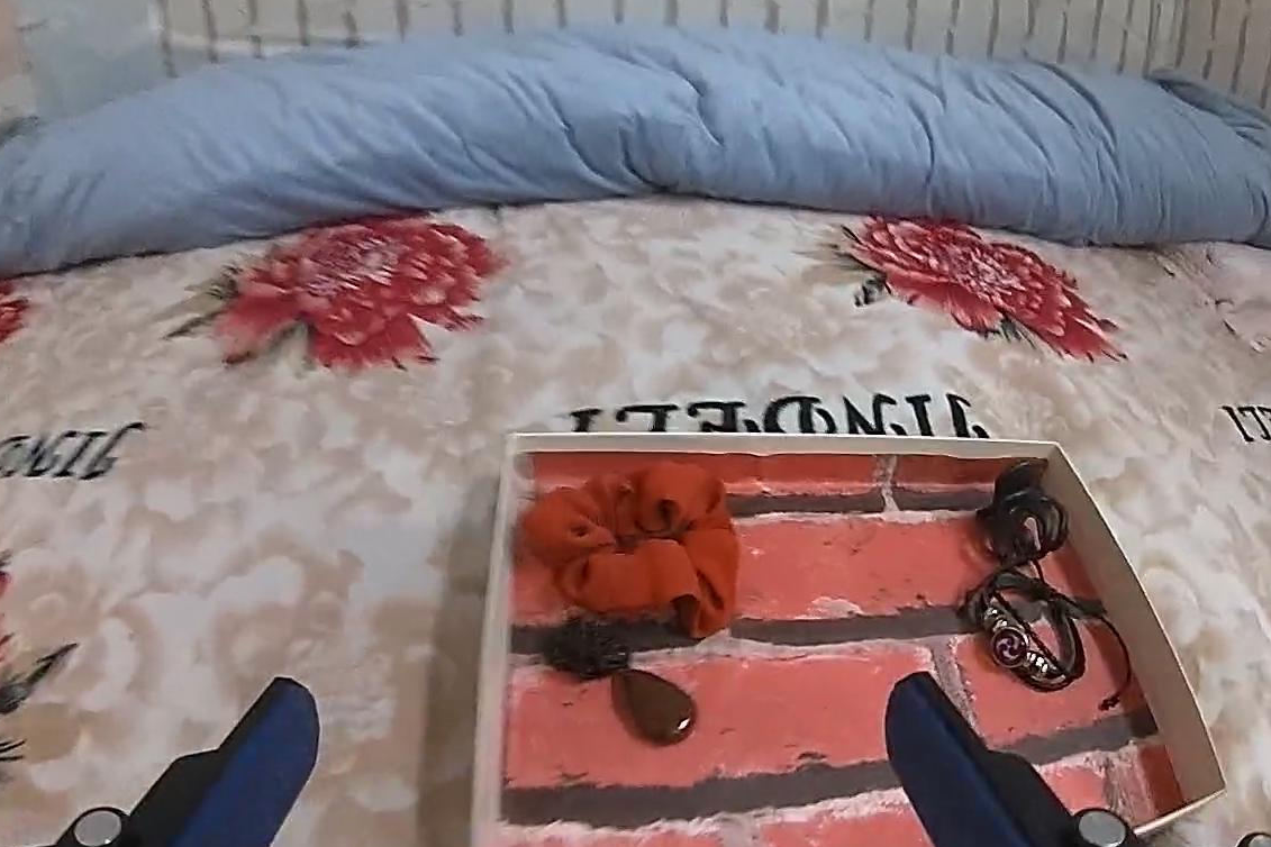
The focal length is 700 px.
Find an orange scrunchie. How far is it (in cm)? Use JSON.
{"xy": [644, 542], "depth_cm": 30.2}
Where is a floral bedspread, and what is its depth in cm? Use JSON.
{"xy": [114, 497], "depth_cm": 36.5}
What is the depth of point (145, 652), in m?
0.288
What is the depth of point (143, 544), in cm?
33.9
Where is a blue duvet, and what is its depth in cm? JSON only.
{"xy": [263, 146], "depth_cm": 59.1}
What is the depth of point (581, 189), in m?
0.648
